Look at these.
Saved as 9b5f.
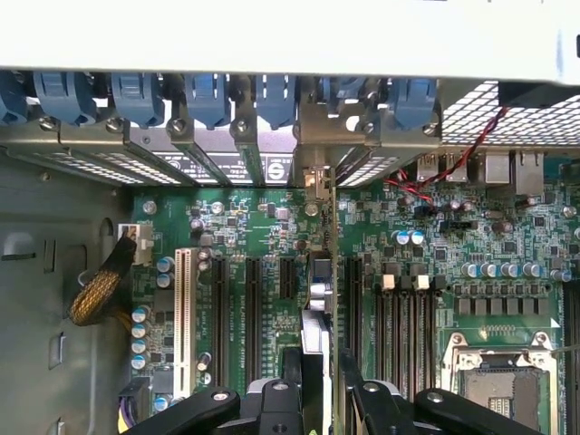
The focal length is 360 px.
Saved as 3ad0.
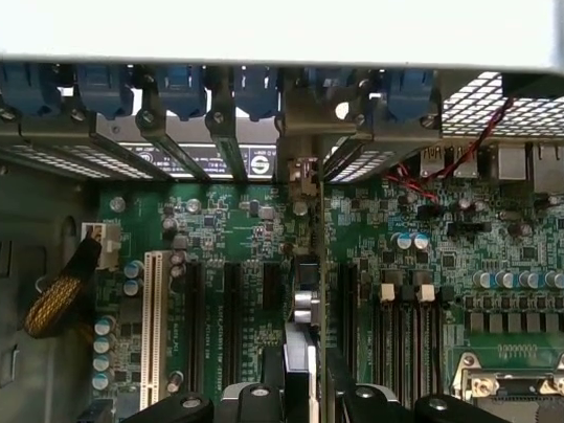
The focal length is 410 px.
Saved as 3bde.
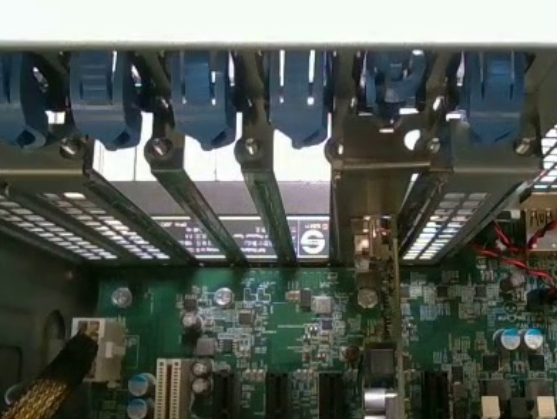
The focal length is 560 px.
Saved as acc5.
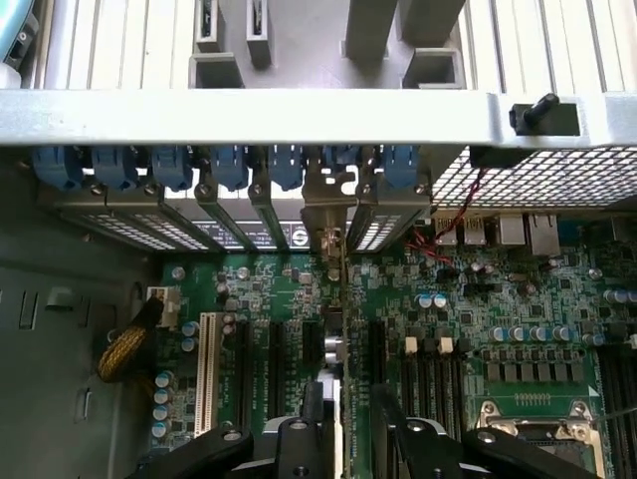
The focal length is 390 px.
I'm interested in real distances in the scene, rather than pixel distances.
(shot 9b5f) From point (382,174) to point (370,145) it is 5.8 centimeters.
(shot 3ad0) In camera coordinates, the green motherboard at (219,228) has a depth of 22.6 centimeters.
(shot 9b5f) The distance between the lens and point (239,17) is 7.2 centimeters.
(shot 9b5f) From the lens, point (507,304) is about 22.4 centimeters away.
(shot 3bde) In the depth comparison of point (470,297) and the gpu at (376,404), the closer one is the gpu at (376,404).
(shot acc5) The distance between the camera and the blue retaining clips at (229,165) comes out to 13.5 centimeters.
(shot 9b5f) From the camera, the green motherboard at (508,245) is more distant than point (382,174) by 5.6 centimeters.
